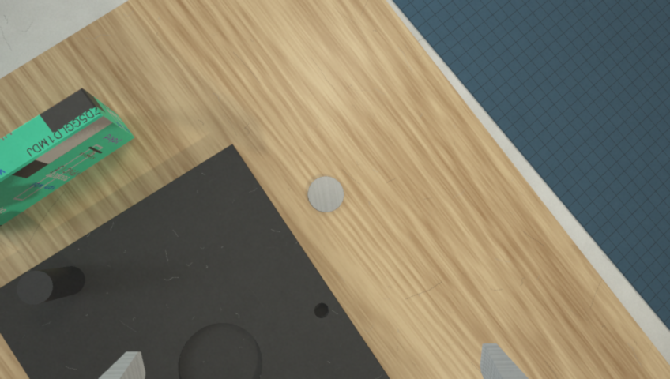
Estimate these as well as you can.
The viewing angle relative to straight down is 9°.
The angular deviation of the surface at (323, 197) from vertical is 90°.
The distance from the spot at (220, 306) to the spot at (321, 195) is 7.6 centimetres.
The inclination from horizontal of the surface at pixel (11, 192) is 90°.
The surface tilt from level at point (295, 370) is 0°.
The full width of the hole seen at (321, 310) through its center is 0.7 centimetres.
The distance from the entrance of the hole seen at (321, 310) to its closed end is 0.5 centimetres.
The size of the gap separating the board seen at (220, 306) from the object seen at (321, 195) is 1.7 centimetres.
